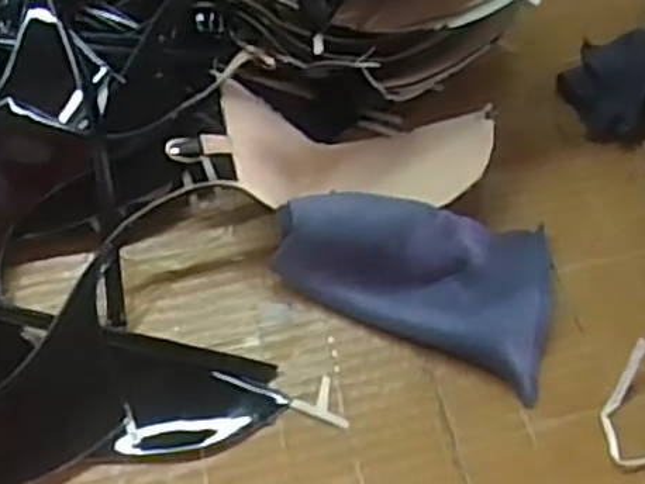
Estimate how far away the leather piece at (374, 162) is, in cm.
45.5
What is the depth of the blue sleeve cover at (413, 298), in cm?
43.0
